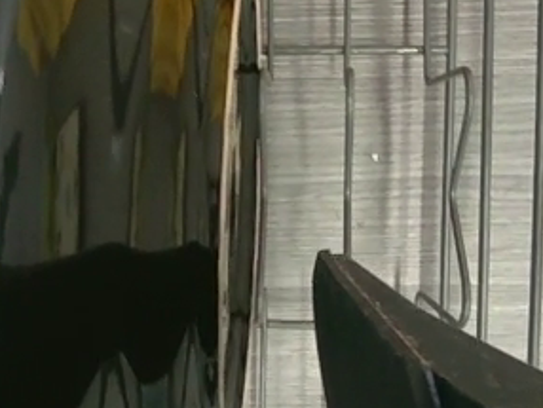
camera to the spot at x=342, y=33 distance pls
31.4 centimetres
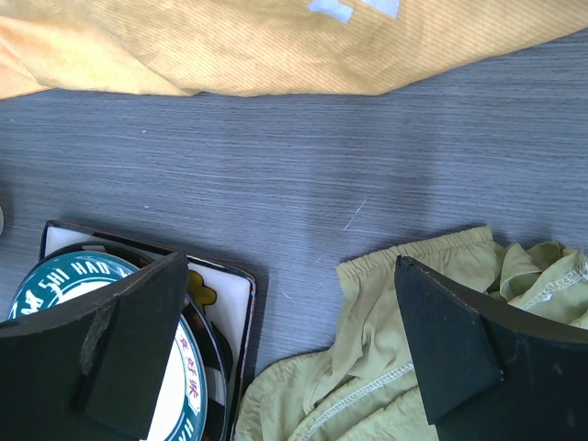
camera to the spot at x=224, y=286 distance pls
27.3 centimetres
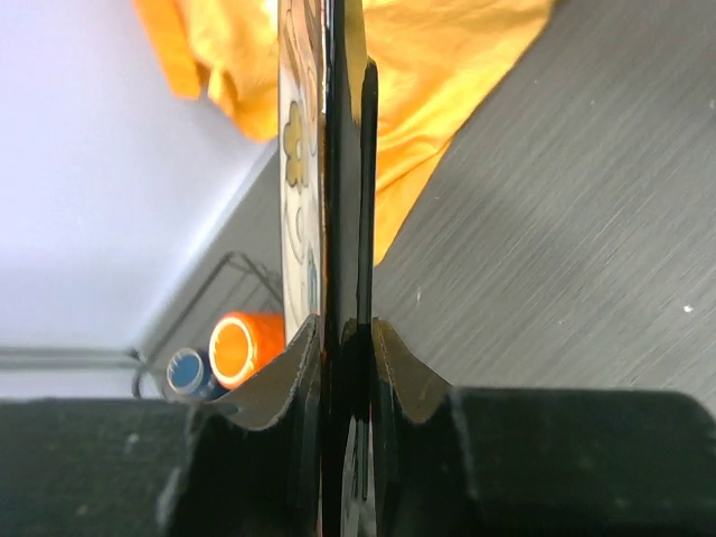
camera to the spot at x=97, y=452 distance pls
3.1 centimetres
